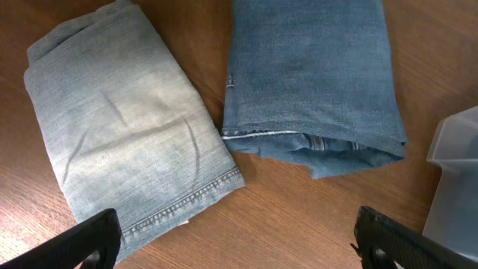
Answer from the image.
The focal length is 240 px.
1. Give the end-effector-frame move to the folded jeans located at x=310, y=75, all three parts.
A: 7.3 centimeters left, 1.8 centimeters up, 18.1 centimeters forward B: 7.3 centimeters right, 1.8 centimeters up, 18.1 centimeters forward
B
